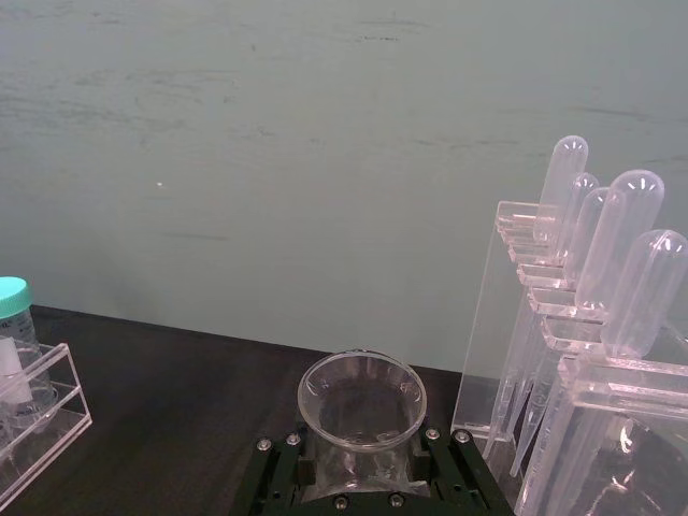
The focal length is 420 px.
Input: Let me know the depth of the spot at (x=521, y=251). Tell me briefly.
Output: From the viewpoint of this photo, the spot at (x=521, y=251) is 0.209 meters away.
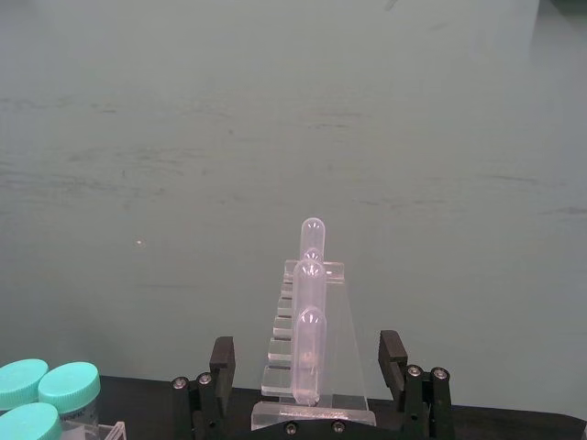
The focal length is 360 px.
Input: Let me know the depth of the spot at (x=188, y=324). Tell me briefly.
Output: From the viewpoint of this photo, the spot at (x=188, y=324) is 0.706 meters away.
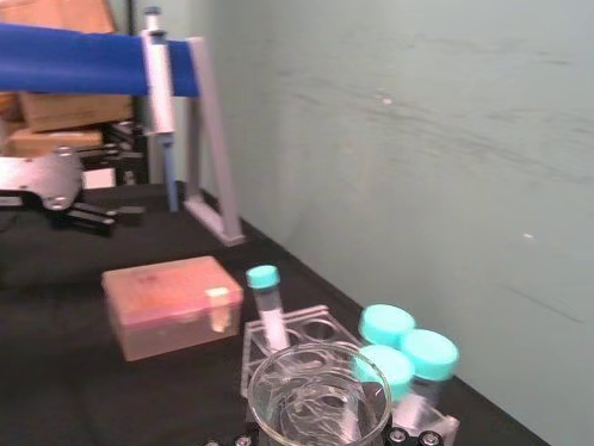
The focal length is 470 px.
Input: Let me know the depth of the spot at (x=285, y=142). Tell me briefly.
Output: From the viewpoint of this photo, the spot at (x=285, y=142) is 1.126 meters away.
